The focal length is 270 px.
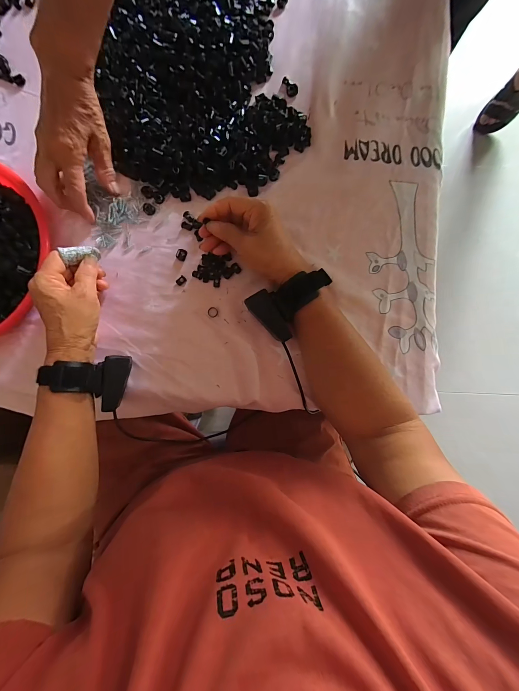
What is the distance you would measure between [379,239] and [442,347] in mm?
1262

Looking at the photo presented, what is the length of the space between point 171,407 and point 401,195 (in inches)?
17.43

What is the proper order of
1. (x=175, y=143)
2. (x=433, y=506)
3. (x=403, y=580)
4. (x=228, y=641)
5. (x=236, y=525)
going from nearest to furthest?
(x=228, y=641) → (x=403, y=580) → (x=433, y=506) → (x=236, y=525) → (x=175, y=143)

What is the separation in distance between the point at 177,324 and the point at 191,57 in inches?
13.93

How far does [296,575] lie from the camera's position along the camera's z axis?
210mm

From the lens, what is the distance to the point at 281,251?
31.3 centimetres

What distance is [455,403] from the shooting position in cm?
108.1

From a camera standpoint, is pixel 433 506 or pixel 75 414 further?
pixel 75 414

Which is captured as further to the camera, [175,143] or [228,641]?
[175,143]

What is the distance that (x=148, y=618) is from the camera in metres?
0.18

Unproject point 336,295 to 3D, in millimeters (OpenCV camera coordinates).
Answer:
(105, -68, 372)

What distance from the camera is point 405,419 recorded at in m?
0.30

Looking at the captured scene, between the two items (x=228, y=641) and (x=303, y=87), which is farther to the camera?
(x=303, y=87)

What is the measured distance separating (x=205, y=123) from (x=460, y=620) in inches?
21.30

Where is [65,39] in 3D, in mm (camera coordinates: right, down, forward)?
(-202, -320, 286)

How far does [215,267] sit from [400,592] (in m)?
0.37

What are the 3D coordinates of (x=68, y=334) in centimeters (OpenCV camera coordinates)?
(-21.7, -1.3, 31.1)

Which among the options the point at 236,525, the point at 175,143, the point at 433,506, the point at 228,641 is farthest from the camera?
the point at 175,143

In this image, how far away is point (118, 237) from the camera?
0.38 m

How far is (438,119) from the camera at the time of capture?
37.7 centimetres

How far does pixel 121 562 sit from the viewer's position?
0.770 ft

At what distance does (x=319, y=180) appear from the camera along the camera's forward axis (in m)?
0.38

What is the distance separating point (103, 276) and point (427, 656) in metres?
0.45
